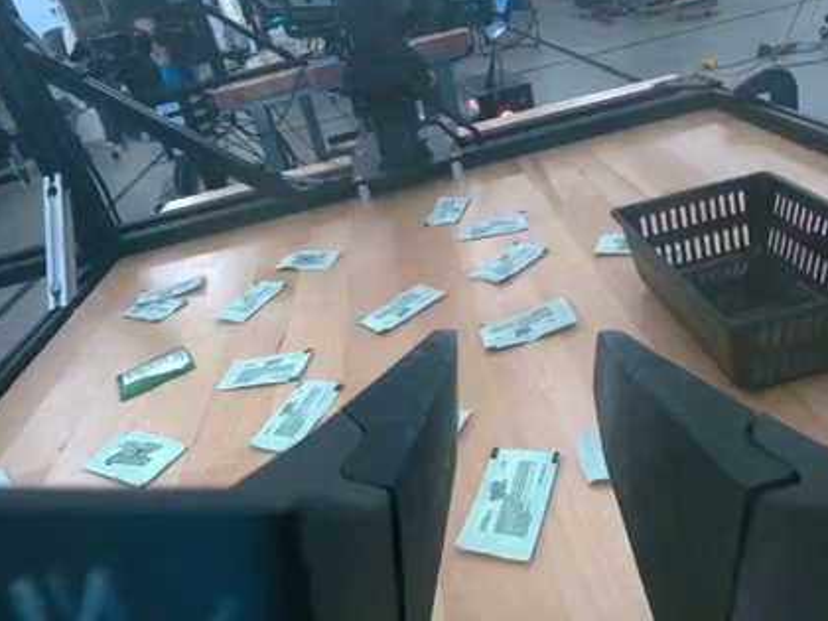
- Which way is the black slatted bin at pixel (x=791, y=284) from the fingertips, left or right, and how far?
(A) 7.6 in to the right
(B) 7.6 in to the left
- A
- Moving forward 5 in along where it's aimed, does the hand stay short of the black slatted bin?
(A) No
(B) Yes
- B
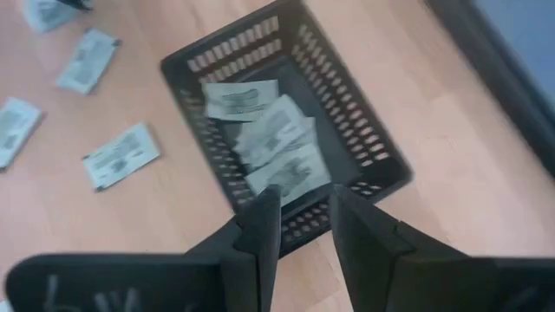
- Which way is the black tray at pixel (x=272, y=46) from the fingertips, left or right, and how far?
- 0.6 in to the left
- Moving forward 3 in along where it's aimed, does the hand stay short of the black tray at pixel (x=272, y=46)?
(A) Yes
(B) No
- A
